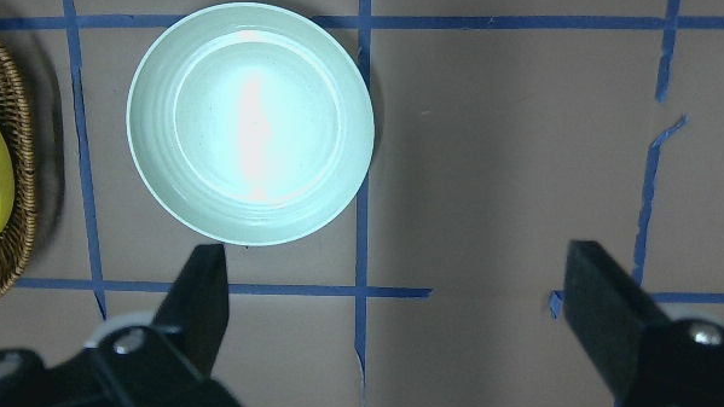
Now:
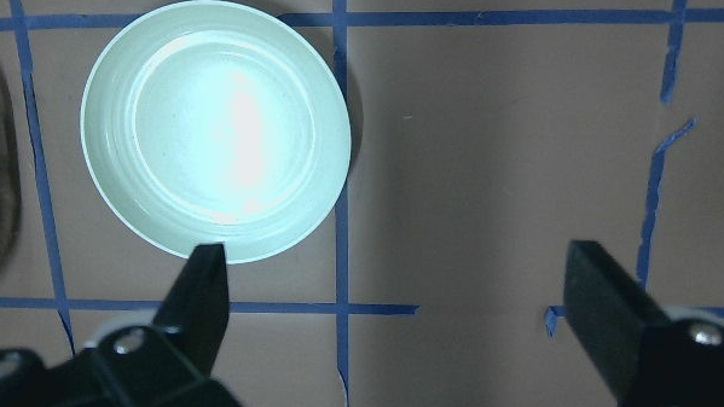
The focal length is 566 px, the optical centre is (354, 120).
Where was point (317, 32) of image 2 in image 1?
[344, 33]
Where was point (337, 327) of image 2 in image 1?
[356, 309]
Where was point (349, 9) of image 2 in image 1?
[374, 12]
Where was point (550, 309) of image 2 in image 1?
[554, 293]
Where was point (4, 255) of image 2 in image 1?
[46, 238]
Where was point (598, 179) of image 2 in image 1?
[599, 171]
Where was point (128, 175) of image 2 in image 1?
[167, 163]
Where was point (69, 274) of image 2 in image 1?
[106, 257]
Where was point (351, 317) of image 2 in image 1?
[369, 299]
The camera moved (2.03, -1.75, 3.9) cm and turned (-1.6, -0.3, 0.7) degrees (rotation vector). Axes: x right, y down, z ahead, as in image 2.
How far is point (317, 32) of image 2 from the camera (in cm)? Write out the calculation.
Same point in image 1: (344, 33)
Lens distortion: small
Corrected for the turn = (344, 33) rotated by (1.6, 0.3, -0.7) degrees = (346, 17)
Shift in x = 346 - 317 = 29 px
Pixels from centre = 346 - 354 = -8 px
Depth = (focal length * move right - pixels from centre * move ahead) / shift = (566 * 2.03 - (-8) * 3.9) / 29 = (1148.98 - (-31.2)) / 29 = 1180.18 / 29 = 40.7 cm
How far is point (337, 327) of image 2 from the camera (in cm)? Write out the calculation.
Same point in image 1: (356, 309)
Lens distortion: small
Corrected for the turn = (356, 309) rotated by (1.6, 0.3, -0.7) degrees = (361, 292)
Shift in y = 292 - 327 = -35 px
Pixels from centre = 292 - 120 = 172 px
Depth = (focal length * move down - pixels from centre * move ahead) / shift = (566 * (-1.75) - 172 * 3.9) / (-35) = (-990.5 - 670.8) / (-35) = -1661.3 / (-35) = 47.5 cm
